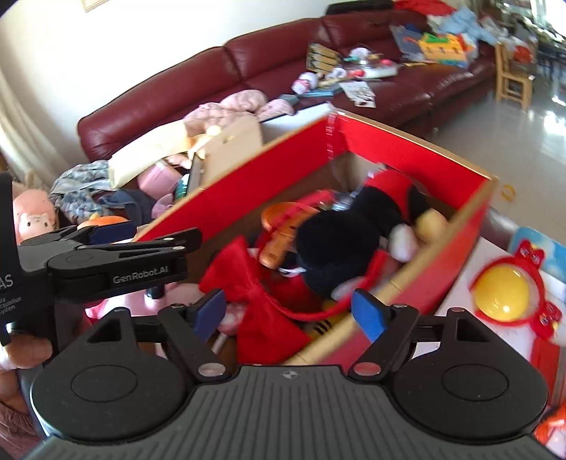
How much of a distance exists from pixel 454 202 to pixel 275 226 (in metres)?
0.237

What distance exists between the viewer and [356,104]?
3.451ft

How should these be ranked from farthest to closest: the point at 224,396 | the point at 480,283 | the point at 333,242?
the point at 480,283
the point at 333,242
the point at 224,396

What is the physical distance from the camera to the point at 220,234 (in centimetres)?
38.6

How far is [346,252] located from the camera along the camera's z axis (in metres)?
0.240

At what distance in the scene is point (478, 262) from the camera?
378mm

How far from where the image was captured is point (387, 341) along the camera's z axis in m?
0.067

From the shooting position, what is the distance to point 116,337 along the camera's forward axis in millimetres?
72

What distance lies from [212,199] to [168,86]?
112.8 cm

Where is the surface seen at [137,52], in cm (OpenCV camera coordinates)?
(-87.5, -100.5, 106.1)

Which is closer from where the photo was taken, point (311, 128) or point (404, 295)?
point (404, 295)

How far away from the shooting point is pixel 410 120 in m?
1.196

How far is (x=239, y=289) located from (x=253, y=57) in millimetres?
1437

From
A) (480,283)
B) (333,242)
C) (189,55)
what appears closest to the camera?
(333,242)

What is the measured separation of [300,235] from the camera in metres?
0.259

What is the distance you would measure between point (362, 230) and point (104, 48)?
1.659m

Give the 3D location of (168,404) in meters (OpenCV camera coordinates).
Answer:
(-0.026, 0.037, 0.043)

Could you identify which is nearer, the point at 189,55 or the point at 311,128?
the point at 311,128

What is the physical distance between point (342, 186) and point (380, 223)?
205 mm

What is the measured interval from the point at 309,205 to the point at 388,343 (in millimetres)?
307

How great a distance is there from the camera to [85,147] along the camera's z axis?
1.013m

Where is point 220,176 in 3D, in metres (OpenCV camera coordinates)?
(-0.099, -0.075, 0.358)

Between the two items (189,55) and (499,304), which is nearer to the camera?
(499,304)
